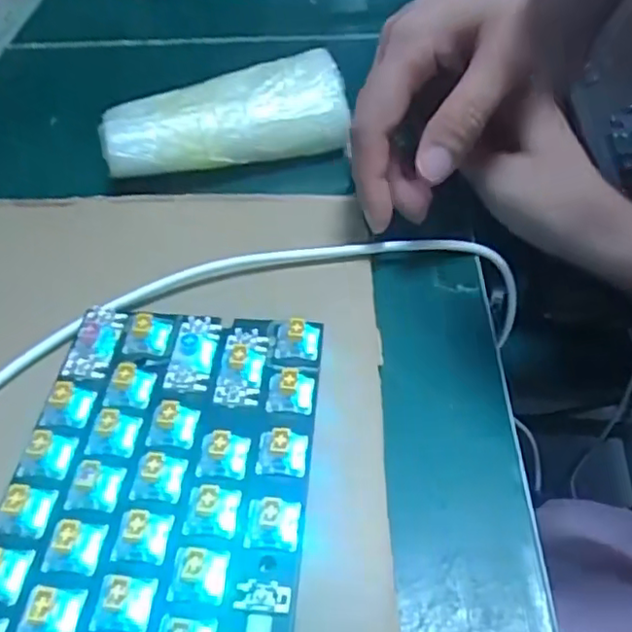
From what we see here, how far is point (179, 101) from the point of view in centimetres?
32.6

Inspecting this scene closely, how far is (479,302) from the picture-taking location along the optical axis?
0.872ft

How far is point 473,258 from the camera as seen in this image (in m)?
0.286

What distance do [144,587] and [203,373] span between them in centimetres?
7.6

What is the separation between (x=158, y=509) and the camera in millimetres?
195

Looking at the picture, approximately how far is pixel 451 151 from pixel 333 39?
0.248 m

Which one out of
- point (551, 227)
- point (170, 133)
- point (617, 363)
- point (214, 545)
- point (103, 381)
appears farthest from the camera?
point (617, 363)

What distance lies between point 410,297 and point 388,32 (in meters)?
0.107

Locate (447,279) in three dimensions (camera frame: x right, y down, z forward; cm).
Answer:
(5.8, -1.6, 27.8)

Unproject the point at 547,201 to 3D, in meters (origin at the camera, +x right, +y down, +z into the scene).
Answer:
(0.100, -0.049, 0.270)

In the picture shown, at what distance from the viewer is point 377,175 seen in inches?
10.14

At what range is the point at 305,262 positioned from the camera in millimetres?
278

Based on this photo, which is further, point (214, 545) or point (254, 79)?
point (254, 79)

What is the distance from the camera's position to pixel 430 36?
9.51 inches

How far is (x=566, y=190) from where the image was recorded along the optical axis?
0.891 ft

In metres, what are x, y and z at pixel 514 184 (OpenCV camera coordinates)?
(0.087, -0.058, 0.274)

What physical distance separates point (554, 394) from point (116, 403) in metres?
0.484

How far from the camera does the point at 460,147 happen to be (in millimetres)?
247

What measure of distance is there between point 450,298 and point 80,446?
158mm

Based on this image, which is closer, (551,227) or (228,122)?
(551,227)

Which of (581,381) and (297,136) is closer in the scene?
(297,136)

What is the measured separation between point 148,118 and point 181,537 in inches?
8.52

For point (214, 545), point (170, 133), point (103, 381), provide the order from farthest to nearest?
1. point (170, 133)
2. point (103, 381)
3. point (214, 545)
